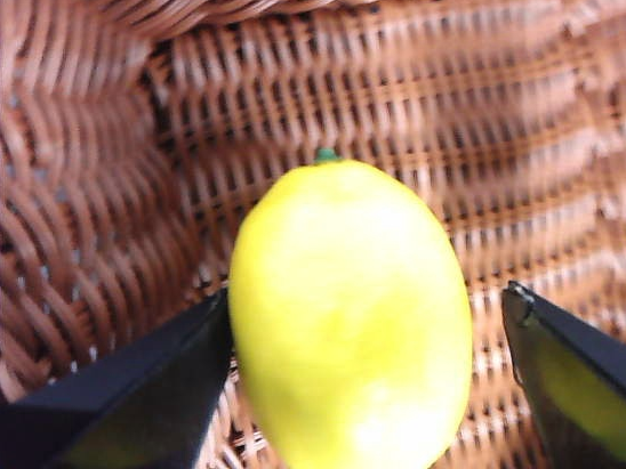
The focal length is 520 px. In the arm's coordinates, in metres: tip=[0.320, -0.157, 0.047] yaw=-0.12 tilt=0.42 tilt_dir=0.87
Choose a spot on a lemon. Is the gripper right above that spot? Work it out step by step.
Lemon: at (352, 315)
Going straight down, the gripper lands at: (371, 300)
Offset right in the image ~ -0.010 m
Offset up in the image ~ 0.003 m
Image right, in the arm's axes = (cos(yaw), sin(yaw)) = (cos(-0.12), sin(-0.12)) = (0.993, -0.120)
Image up, in the arm's axes = (-sin(yaw), cos(yaw)) = (0.120, 0.993)
Move = offset right * image right + offset up * image up = -0.010 * (0.993, -0.120) + 0.003 * (0.120, 0.993) = (-0.010, 0.004) m
New position = tip + move = (0.320, -0.157) + (-0.010, 0.004) = (0.310, -0.153) m
Distance to move = sqrt((-0.010)**2 + 0.004**2) = 0.011 m
Lined up (within 0.02 m)? 0.011 < 0.02, so yes
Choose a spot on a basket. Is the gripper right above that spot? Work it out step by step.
Basket: at (376, 58)
Going straight down, the gripper lands at: (371, 300)
Offset right in the image ~ 0.009 m
Offset up in the image ~ 0.070 m
Image right, in the arm's axes = (cos(yaw), sin(yaw)) = (cos(-0.12), sin(-0.12)) = (0.993, -0.120)
Image up, in the arm's axes = (-sin(yaw), cos(yaw)) = (0.120, 0.993)
Move = offset right * image right + offset up * image up = 0.009 * (0.993, -0.120) + 0.070 * (0.120, 0.993) = (0.017, 0.068) m
New position = tip + move = (0.320, -0.157) + (0.017, 0.068) = (0.337, -0.089) m
Distance to move = sqrt(0.017**2 + 0.068**2) = 0.070 m
Lined up (within 0.02 m)? 0.070 >= 0.02, so no
